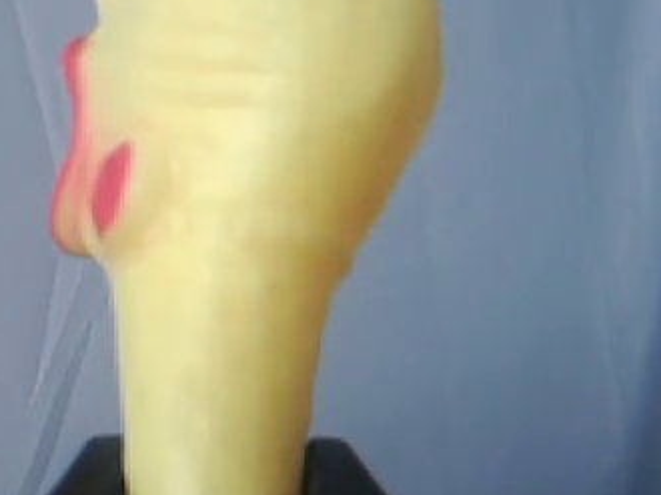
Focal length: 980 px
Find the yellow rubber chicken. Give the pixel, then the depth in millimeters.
column 243, row 189, 102 mm

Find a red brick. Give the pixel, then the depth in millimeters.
no red brick in view

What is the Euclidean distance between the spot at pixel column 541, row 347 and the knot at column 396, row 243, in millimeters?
not visible

